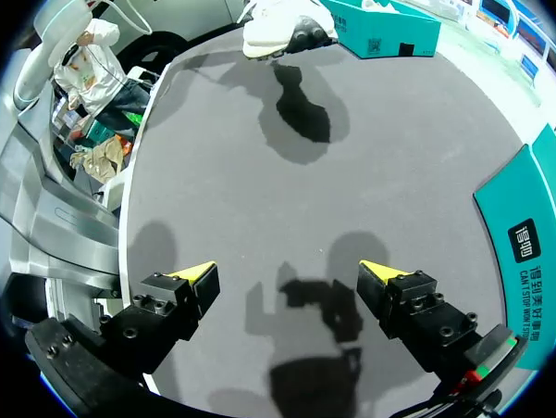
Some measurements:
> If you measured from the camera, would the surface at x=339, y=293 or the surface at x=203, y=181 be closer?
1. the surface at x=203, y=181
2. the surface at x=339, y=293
2.
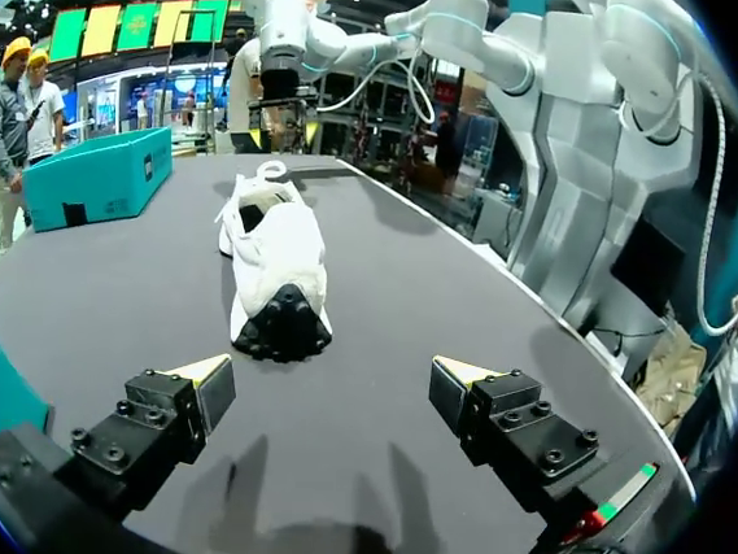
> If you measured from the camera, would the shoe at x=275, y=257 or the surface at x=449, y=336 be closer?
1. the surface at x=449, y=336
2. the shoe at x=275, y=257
2.
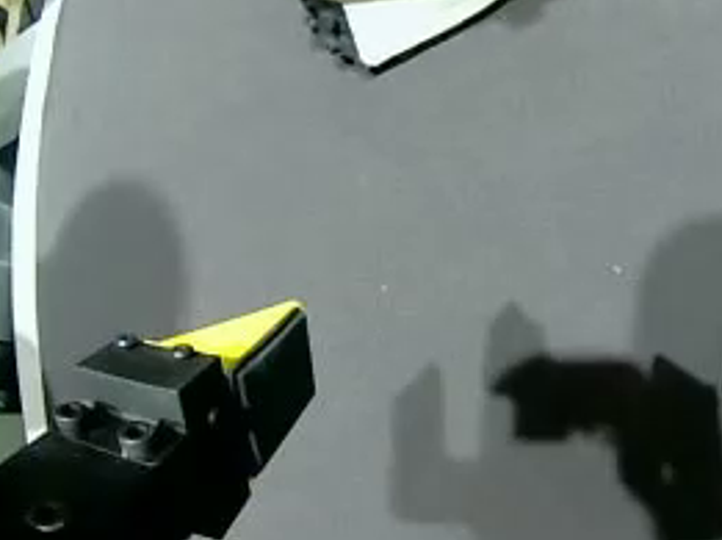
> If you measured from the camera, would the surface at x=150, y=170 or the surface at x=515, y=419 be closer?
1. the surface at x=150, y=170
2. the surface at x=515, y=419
2.
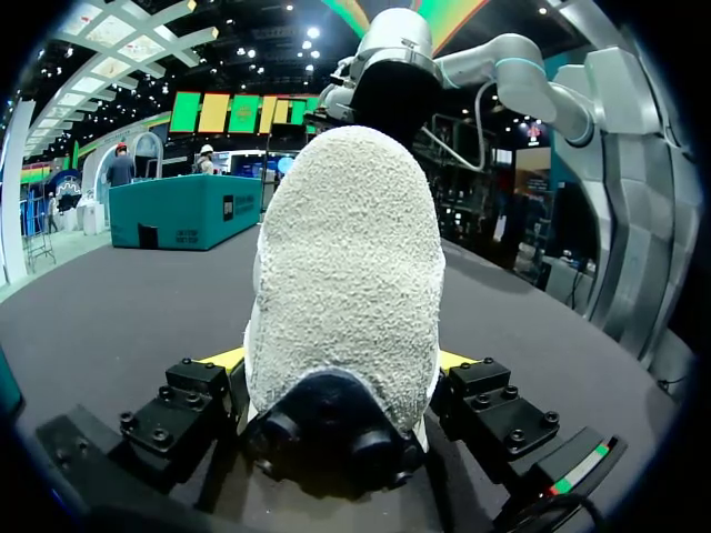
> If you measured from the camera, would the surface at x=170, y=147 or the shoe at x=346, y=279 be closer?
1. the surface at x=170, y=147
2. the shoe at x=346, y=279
2.
